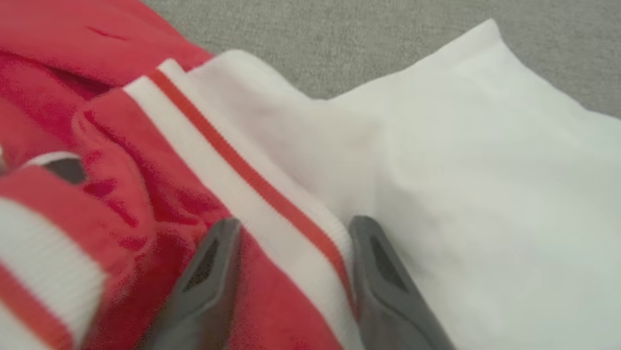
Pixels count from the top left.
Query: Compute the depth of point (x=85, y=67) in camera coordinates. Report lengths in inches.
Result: 5.0 inches
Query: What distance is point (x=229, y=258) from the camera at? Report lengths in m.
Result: 0.090 meters
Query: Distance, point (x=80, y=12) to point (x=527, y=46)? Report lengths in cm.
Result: 15.3 centimeters
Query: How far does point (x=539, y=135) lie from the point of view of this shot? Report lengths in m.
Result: 0.132 meters
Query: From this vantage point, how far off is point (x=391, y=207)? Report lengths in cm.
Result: 11.4 centimeters
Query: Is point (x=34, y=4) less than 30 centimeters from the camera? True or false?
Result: True
